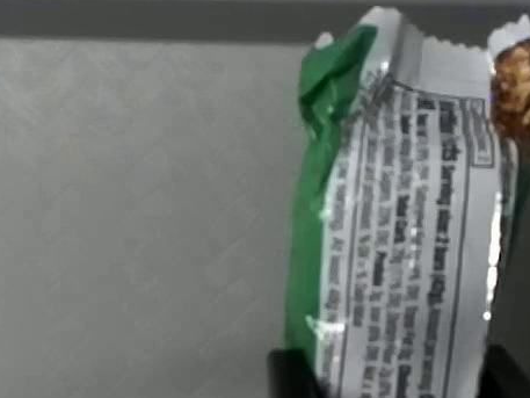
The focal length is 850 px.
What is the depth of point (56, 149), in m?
0.227
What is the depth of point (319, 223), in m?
0.149
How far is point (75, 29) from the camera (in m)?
0.217
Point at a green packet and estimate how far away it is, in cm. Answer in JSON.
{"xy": [426, 108], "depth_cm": 14.7}
